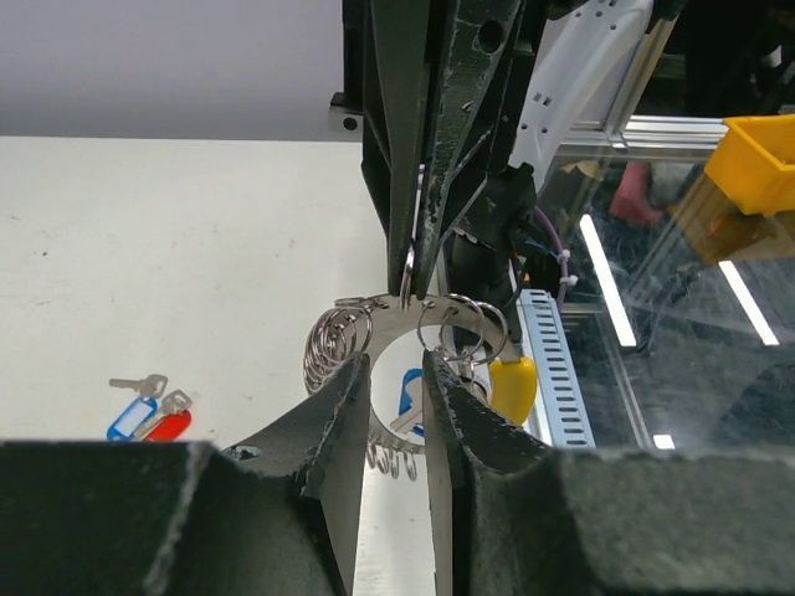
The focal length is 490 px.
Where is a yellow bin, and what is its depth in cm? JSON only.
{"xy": [752, 164], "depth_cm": 62.2}
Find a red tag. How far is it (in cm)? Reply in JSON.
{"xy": [172, 425], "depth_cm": 42.5}
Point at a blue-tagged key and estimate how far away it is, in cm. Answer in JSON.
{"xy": [142, 409], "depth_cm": 43.3}
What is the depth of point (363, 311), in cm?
16.0
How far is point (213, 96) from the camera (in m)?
0.696
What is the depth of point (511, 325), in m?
0.504
